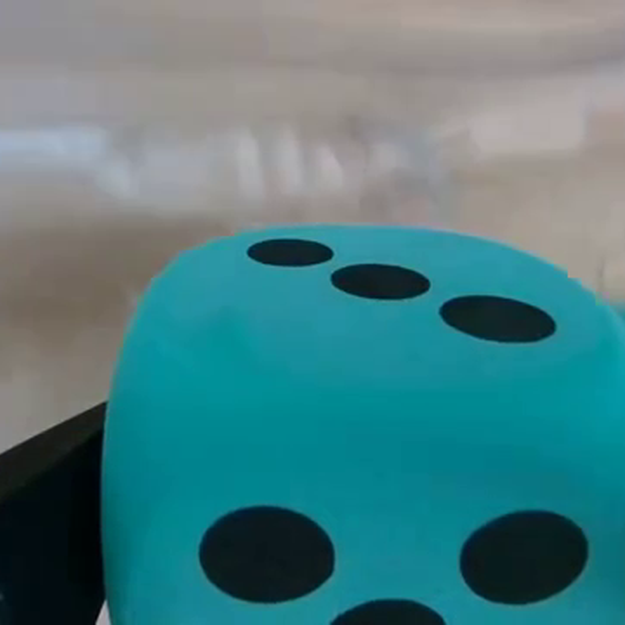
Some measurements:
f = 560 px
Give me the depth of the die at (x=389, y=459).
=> 64 mm
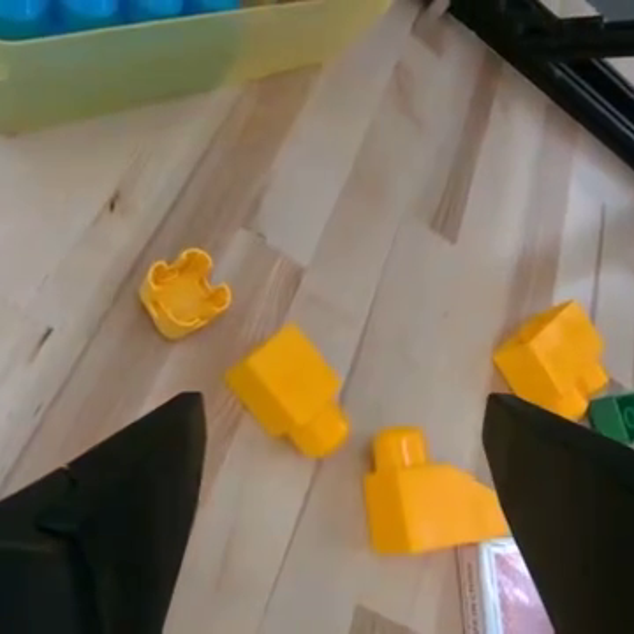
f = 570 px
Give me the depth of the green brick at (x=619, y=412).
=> 370 mm
